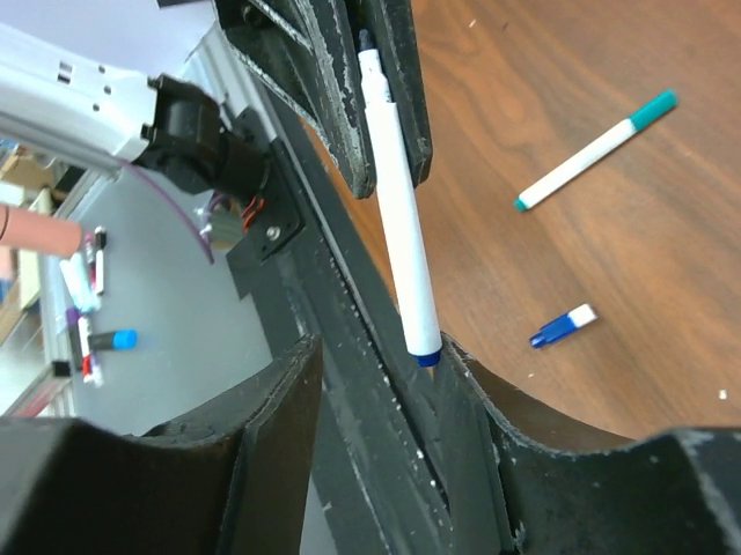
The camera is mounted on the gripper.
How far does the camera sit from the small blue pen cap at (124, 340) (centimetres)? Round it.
60
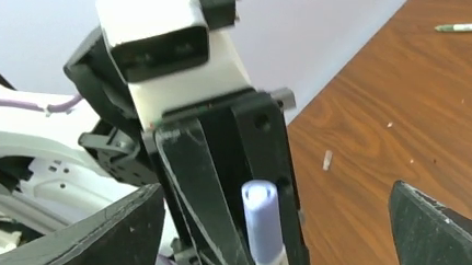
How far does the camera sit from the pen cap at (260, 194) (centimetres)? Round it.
15
